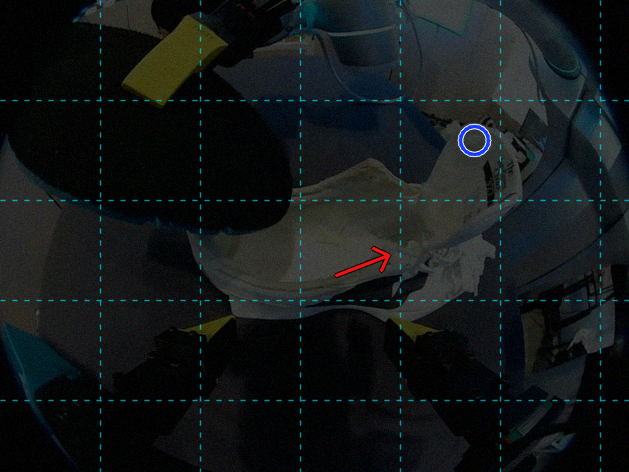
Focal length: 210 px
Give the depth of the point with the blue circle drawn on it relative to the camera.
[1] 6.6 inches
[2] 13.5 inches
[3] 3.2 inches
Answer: [3] 3.2 inches
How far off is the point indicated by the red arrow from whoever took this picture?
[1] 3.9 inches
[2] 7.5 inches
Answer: [1] 3.9 inches
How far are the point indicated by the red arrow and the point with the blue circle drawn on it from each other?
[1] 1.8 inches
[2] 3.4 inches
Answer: [2] 3.4 inches
